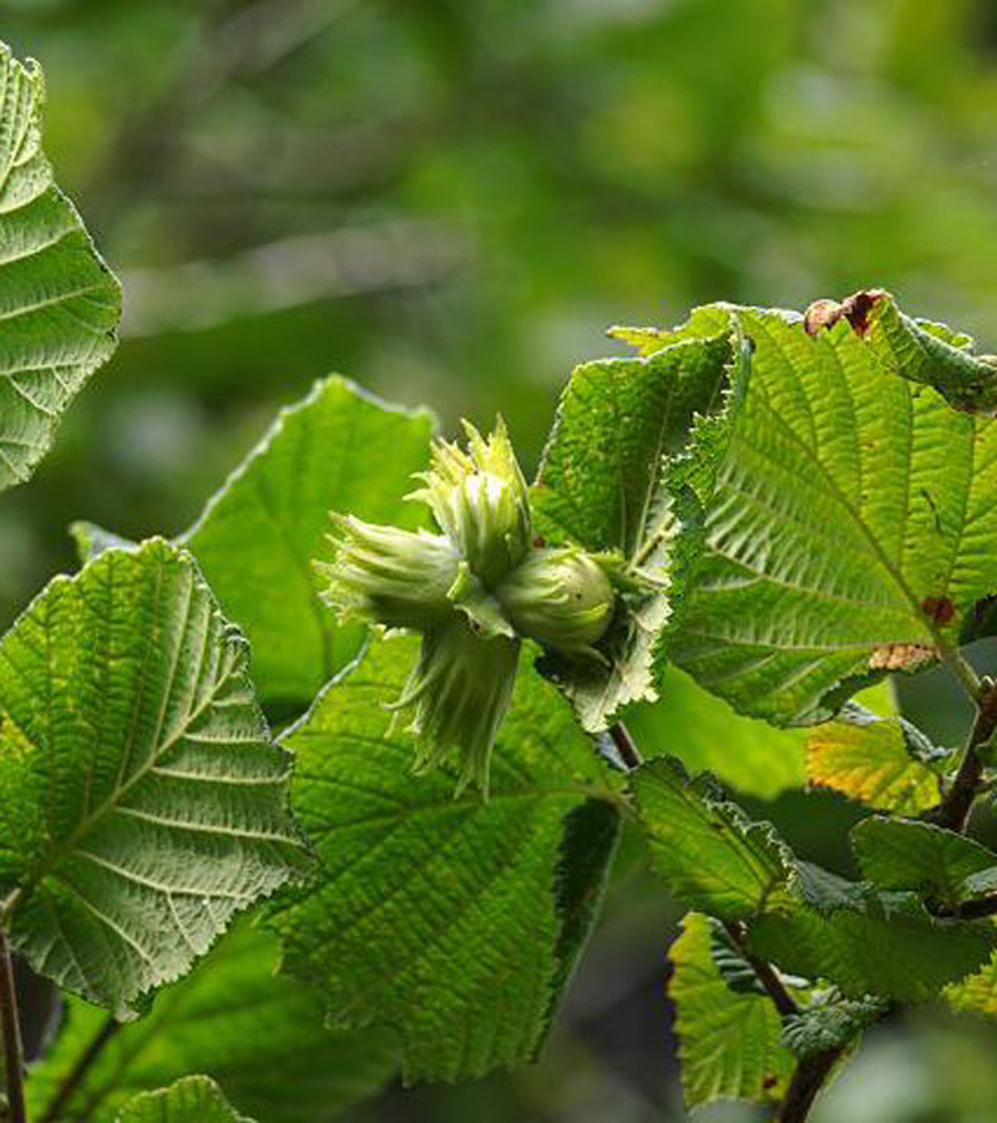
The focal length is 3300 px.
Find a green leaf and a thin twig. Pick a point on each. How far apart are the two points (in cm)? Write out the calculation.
Green leaf: at (444, 871), depth: about 53.3 cm
Thin twig: at (762, 970), depth: about 52.2 cm
Difference in the image plane: about 5.3 cm
Depth difference = 53.3 - 52.2 = 1.1 cm
Total distance = sqrt(difference in the image plane^2 + depth difference^2) = sqrt(5.3^2 + 1.1^2) = 5.4 cm
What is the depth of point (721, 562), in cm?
50.9
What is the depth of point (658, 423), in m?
0.495
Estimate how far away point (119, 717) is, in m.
0.504
